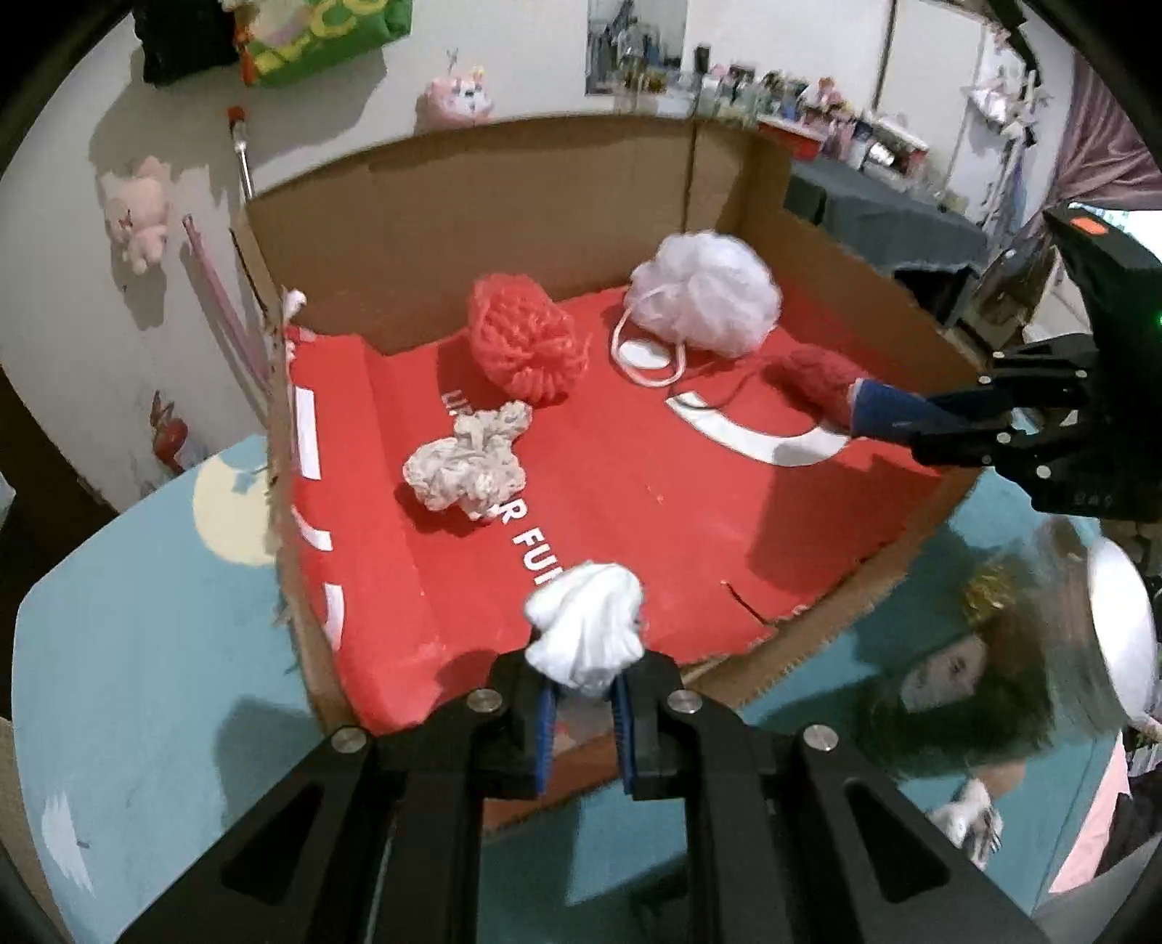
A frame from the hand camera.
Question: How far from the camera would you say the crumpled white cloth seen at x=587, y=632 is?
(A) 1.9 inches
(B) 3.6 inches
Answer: B

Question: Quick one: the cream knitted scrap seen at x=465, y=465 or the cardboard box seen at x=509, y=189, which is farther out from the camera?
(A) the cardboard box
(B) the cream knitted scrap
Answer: A

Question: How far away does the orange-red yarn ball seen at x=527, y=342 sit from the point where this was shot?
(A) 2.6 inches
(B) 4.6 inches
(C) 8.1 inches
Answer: C

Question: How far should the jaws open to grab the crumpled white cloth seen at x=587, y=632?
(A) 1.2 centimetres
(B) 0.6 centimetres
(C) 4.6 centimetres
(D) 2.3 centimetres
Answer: D

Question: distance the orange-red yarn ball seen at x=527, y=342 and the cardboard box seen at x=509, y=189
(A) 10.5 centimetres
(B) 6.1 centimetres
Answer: A

